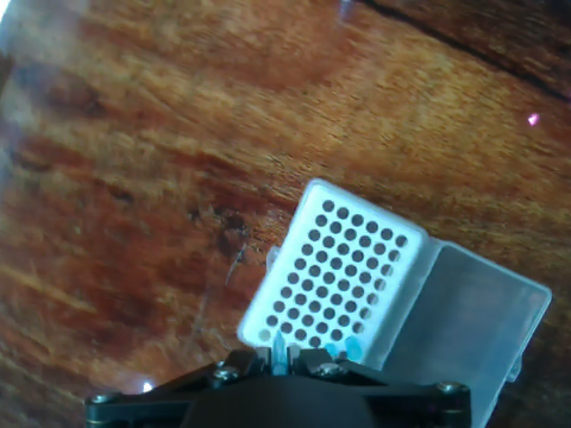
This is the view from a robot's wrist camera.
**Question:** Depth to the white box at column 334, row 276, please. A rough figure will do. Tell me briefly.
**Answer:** Its depth is about 35 centimeters.

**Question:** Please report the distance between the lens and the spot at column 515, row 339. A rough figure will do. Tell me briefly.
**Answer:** Maybe 40 centimeters.

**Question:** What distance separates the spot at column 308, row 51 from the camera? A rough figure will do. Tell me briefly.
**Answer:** Approximately 40 centimeters.

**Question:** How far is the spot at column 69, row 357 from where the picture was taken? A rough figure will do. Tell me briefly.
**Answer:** It's 42 centimeters away.

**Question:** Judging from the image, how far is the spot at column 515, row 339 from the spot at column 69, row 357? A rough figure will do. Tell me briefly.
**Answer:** Around 34 centimeters, point to point.

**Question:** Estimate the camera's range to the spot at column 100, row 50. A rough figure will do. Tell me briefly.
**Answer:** About 41 centimeters.

